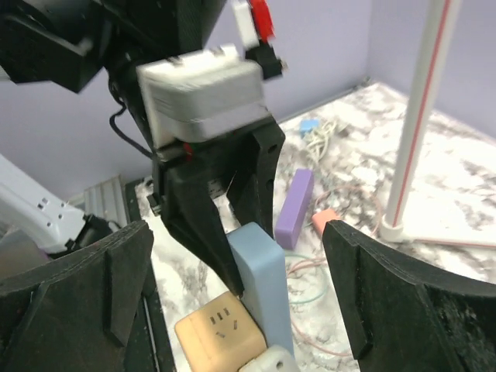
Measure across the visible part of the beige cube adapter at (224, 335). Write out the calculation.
Physical span ≈ 5.7 cm
Edges: (186, 359), (252, 319)
Apparent span = √((252 - 186)² + (359 - 319)²) = 77 px
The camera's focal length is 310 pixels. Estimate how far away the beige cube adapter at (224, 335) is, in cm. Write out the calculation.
Depth = focal length · physical span / apparent span = 310 · 5.7 / 77 = 22.9 cm
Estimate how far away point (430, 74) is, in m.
0.284
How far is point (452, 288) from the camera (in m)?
0.064
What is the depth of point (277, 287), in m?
0.215
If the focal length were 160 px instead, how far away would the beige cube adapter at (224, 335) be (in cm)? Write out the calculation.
Depth = focal length · physical span / apparent span = 160 · 5.7 / 77 = 11.8 cm
